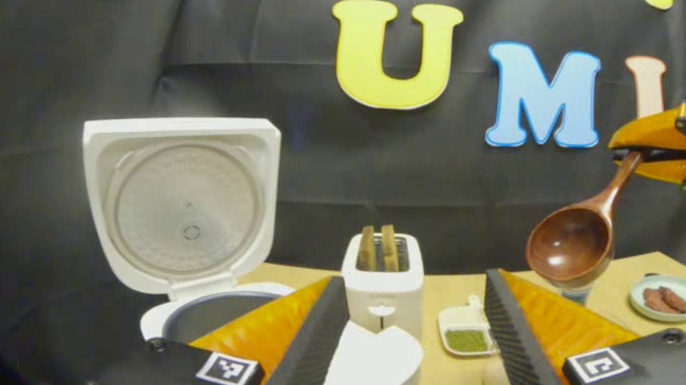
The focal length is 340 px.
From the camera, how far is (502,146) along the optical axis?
2.798 ft

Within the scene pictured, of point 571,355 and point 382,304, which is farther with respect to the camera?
point 382,304

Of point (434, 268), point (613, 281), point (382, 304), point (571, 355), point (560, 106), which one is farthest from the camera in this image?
point (434, 268)

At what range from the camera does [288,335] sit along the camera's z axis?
0.358 feet

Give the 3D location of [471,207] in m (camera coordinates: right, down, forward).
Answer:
(0.362, 0.056, 0.913)

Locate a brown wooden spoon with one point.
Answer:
(577, 236)

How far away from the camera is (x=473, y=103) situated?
2.746ft

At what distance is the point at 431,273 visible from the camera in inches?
38.85

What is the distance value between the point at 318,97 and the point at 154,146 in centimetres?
61.6

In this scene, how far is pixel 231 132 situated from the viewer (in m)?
0.396

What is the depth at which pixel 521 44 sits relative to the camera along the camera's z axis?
0.767 metres

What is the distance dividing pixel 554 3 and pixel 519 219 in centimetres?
77.7

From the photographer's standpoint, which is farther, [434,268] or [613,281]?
[434,268]

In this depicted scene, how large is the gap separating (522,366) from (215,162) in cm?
40.9

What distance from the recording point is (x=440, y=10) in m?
0.781

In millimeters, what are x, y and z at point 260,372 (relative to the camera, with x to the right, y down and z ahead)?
(-27, 60, 83)

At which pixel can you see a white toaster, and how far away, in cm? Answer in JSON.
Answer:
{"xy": [384, 283], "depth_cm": 53.5}

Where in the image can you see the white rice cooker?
(255, 271)

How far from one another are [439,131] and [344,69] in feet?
1.075

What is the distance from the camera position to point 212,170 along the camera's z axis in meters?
0.416
